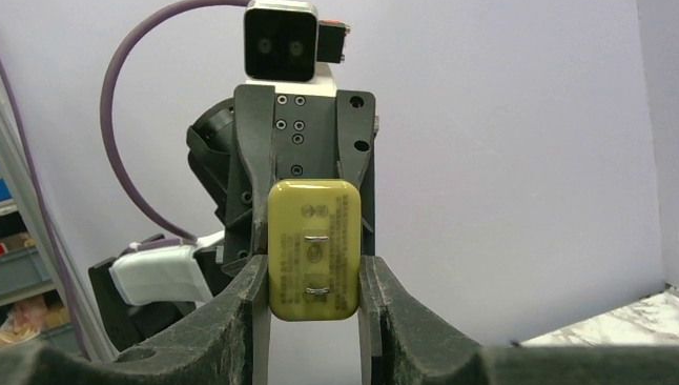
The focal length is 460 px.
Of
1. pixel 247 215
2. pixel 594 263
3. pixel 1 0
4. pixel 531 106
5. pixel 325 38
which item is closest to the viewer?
pixel 247 215

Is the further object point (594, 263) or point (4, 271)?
point (4, 271)

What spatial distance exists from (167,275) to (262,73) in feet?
0.868

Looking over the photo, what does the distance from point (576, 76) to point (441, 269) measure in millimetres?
411

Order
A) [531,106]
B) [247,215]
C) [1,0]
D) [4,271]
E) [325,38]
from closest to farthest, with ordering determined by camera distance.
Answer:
[247,215] → [325,38] → [1,0] → [531,106] → [4,271]

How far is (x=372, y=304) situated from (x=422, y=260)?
738mm

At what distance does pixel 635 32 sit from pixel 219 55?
27.81 inches

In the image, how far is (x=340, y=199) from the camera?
129 millimetres

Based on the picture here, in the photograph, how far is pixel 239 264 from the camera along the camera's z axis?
0.219m

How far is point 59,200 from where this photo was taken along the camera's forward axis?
0.695 metres

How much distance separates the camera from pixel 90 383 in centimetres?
3.2

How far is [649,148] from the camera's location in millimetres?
846

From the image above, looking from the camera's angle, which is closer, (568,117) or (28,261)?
(568,117)

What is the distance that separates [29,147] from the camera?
672 millimetres

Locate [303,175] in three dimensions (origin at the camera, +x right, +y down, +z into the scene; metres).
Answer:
(-0.020, -0.009, 0.246)

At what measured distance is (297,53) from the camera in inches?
10.72

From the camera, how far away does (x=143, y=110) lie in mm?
682

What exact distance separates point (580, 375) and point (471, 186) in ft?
2.621

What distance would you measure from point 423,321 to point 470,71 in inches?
29.06

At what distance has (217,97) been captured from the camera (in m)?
0.694

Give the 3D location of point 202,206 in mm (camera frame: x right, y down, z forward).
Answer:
(-218, 23, 722)

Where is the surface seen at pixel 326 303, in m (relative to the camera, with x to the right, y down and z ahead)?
(-0.003, 0.025, 0.100)
